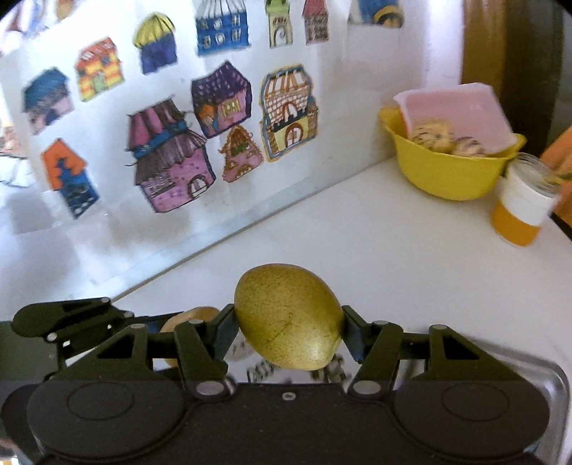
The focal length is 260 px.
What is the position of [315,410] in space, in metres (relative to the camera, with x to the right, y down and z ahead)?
(0.006, 0.035, 0.049)

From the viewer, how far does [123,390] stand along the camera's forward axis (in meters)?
0.047

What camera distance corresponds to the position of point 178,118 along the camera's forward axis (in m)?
0.204

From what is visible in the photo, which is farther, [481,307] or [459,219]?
[459,219]

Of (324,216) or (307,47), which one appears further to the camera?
(324,216)

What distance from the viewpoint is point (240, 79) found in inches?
8.40

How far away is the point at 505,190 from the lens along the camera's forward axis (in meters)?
0.251

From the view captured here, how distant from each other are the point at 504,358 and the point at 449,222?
197 millimetres

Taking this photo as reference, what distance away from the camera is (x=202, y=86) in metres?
0.196

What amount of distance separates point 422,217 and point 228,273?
0.833ft

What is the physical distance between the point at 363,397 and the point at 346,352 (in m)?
0.180

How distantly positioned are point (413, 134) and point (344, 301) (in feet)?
0.717

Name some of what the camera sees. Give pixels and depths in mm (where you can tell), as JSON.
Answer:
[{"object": "table", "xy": [358, 233], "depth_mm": 317}, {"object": "yellow bowl", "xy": [450, 172], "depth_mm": 275}, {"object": "white band", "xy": [520, 211]}, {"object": "pink box", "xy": [461, 111], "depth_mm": 273}, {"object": "tray", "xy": [551, 379]}, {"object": "tan fruit", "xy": [188, 316]}]

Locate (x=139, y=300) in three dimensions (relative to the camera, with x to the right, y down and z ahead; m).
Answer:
(-0.175, 0.064, 0.275)

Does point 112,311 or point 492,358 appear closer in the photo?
point 492,358

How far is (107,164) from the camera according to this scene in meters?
0.194

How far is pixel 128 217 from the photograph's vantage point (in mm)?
235

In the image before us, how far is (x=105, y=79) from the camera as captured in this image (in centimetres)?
14.6
